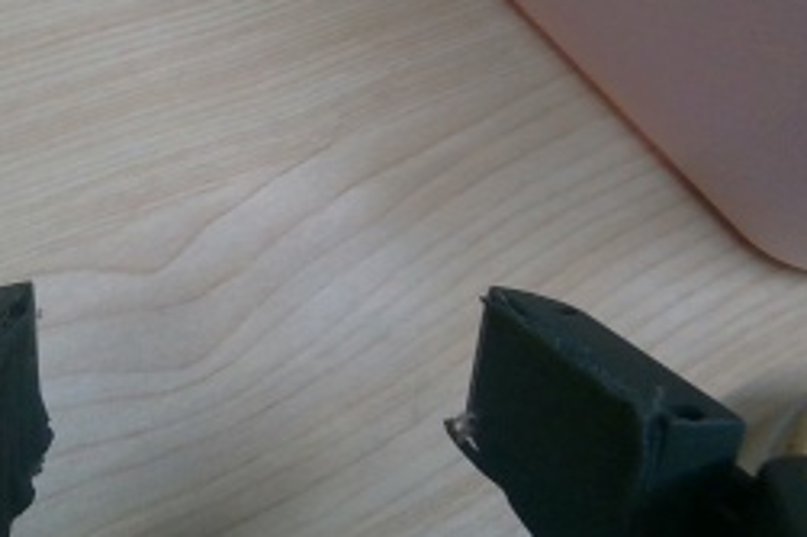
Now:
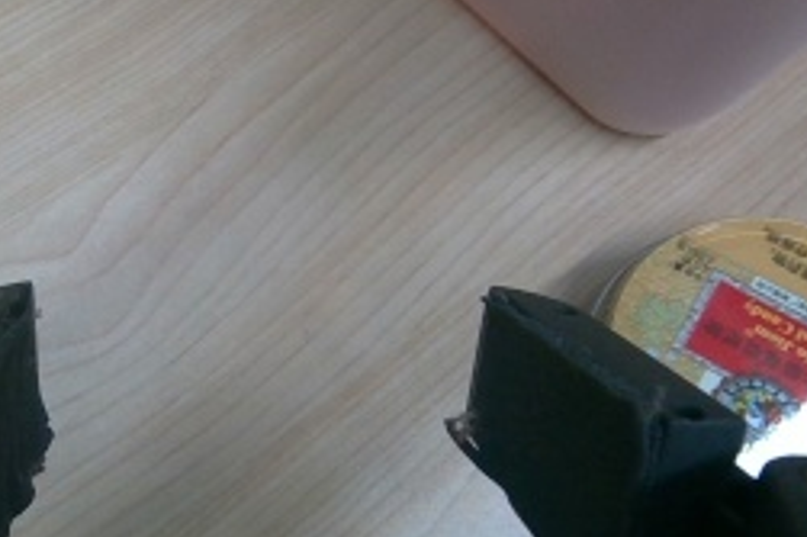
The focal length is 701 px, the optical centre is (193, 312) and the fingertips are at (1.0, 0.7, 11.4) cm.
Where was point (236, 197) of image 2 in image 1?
[352, 249]
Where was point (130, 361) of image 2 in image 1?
[206, 404]
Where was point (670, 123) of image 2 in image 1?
out of view
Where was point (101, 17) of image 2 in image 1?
[229, 45]
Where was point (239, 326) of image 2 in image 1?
[339, 389]
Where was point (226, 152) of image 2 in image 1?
[347, 201]
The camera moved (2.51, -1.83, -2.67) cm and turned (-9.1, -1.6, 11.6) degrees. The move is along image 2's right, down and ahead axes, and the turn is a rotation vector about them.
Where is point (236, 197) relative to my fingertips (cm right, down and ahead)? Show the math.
Match in image 1: (352, 249)
Lens distortion: small
Without the rotation = (352, 249) rotated by (9.1, 1.6, -11.6) degrees = (350, 100)
Disparity in x = 350 - 236 = 114 px
Pixels from centre = 350 - 193 = 157 px
Depth = (focal length · move right - pixels from centre · move ahead) / disparity = (701 · 2.51 - 157 · (-2.67)) / 114 = (1759.51 - (-419.19)) / 114 = 2178.7 / 114 = 19.1 cm
Right of the camera = (x - centre x) · depth / focal length = (236 - 193) · 19.1 / 701 = 1.2 cm
Down from the camera = (y - centre y) · depth / focal length = (197 - 312) · 19.1 / 701 = -3.1 cm
From the fingertips = (right, down, depth) - fingertips = (1.2, -3.1, 19.1) - (1.0, 0.7, 11.4) = (0.2, -3.8, 7.7) cm
Between the fingers? no
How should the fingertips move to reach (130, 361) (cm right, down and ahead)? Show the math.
Match in image 1: (206, 404)
Lens distortion: small
Without the rotation = (206, 404) rotated by (9.1, 1.6, -11.6) degrees = (232, 286)
Disparity in x = 232 - 130 = 102 px
Pixels from centre = 232 - 193 = 39 px
Depth = (focal length · move right - pixels from centre · move ahead) / disparity = (701 · 2.51 - 39 · (-2.67)) / 102 = (1759.51 - (-104.13)) / 102 = 1863.64 / 102 = 18.3 cm
Right of the camera = (x - centre x) · depth / focal length = (130 - 193) · 18.3 / 701 = -1.6 cm
Down from the camera = (y - centre y) · depth / focal length = (361 - 312) · 18.3 / 701 = 1.3 cm
From the fingertips = (right, down, depth) - fingertips = (-1.6, 1.3, 18.3) - (1.0, 0.7, 11.4) = (-2.6, 0.6, 6.9) cm
Between the fingers? no
